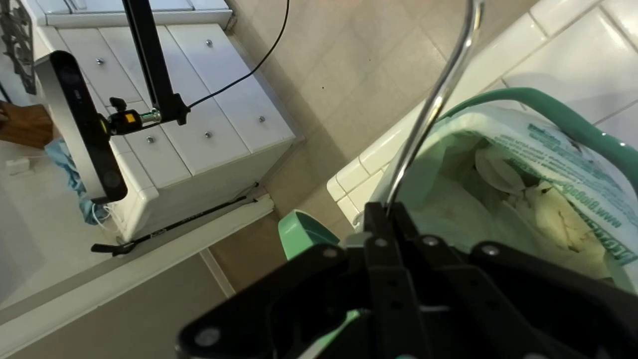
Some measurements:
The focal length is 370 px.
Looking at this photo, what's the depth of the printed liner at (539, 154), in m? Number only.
0.26
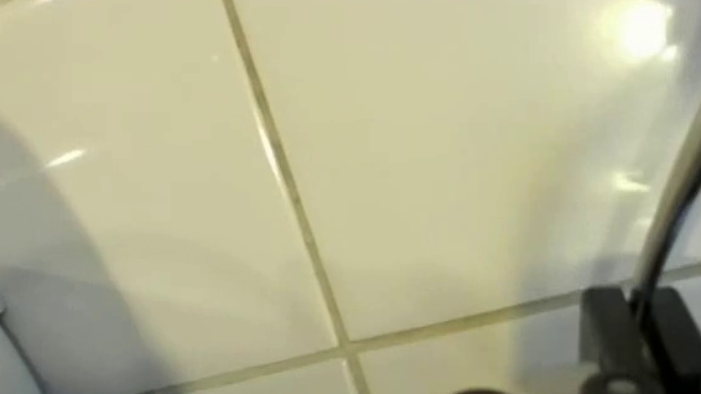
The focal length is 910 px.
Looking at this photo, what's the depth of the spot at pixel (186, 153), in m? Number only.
0.23
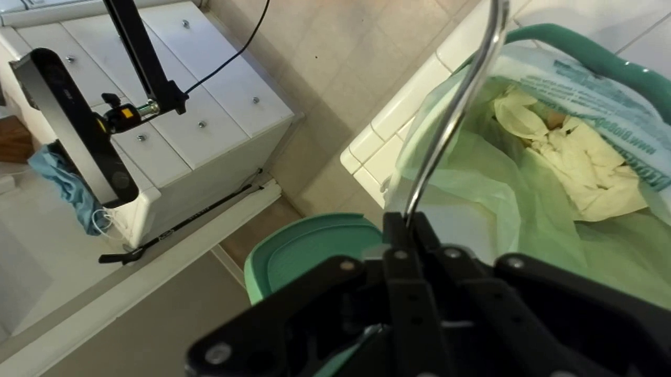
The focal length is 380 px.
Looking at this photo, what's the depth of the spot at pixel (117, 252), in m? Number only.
1.68
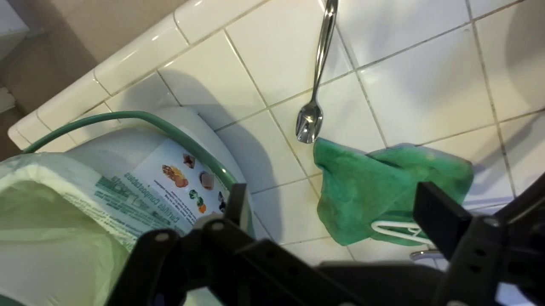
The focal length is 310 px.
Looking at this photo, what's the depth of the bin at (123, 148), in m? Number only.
0.30
